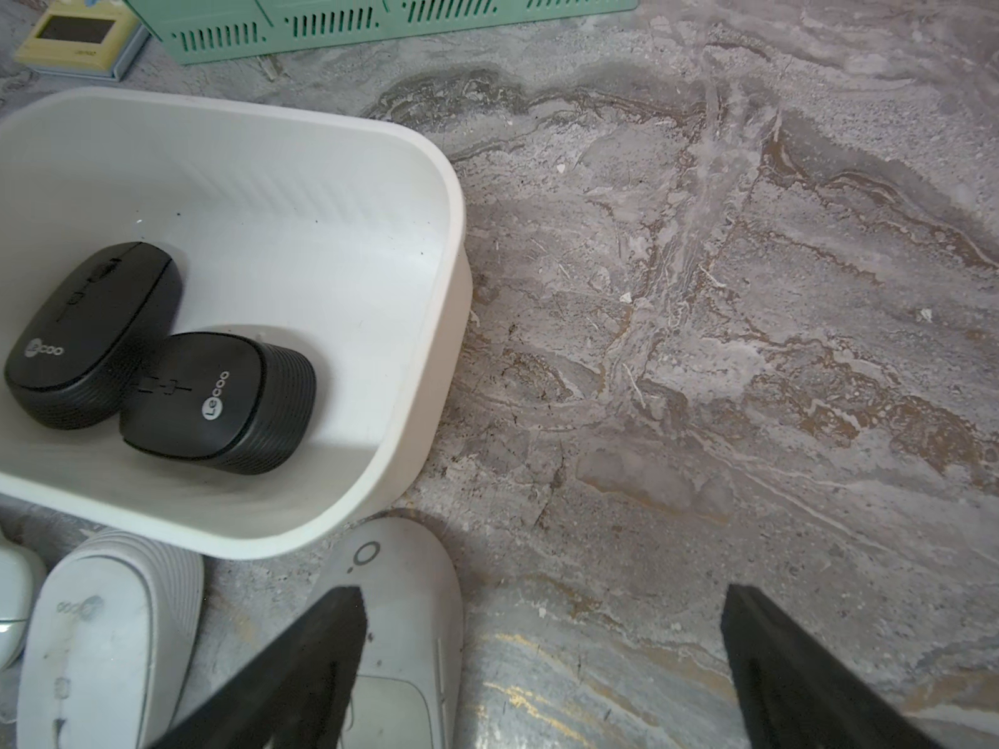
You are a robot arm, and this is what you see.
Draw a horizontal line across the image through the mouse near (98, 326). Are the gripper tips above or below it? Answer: below
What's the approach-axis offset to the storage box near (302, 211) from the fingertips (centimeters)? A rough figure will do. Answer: 19 cm
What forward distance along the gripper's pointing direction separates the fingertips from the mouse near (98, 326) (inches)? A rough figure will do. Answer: 5 in
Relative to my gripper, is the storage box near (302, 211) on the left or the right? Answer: left
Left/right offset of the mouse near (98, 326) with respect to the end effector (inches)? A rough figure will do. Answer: left by 9 in
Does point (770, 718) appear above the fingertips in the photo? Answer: no
